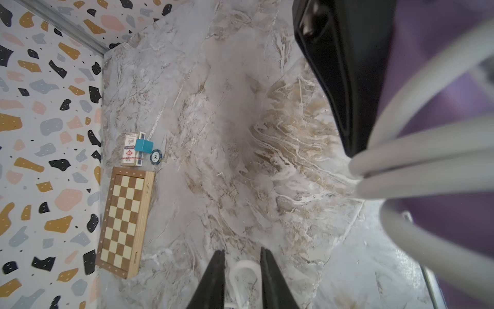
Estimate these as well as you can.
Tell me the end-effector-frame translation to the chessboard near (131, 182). left by 28.3 cm, then down by 15.5 cm, then forward by 30.3 cm
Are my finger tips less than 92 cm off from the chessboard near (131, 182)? yes
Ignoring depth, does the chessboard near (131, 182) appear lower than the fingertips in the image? no
